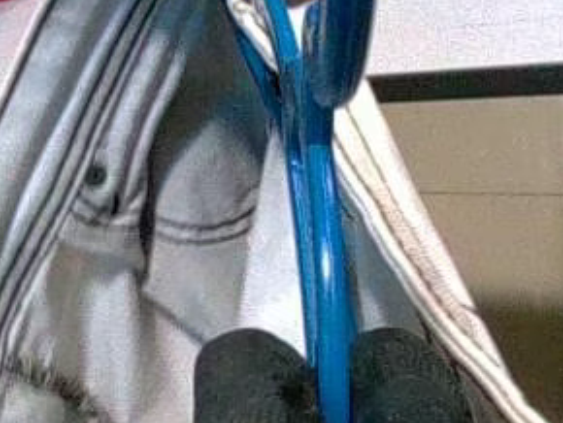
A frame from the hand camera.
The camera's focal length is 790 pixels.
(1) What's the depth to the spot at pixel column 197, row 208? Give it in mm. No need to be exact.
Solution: approximately 210 millimeters
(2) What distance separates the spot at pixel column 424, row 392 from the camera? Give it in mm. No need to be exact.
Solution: approximately 75 millimeters
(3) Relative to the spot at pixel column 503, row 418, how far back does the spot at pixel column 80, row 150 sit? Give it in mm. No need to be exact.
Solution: approximately 111 millimeters
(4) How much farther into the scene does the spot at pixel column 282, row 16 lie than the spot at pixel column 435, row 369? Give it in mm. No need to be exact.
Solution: approximately 52 millimeters
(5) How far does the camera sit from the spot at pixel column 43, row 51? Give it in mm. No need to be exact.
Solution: approximately 185 millimeters
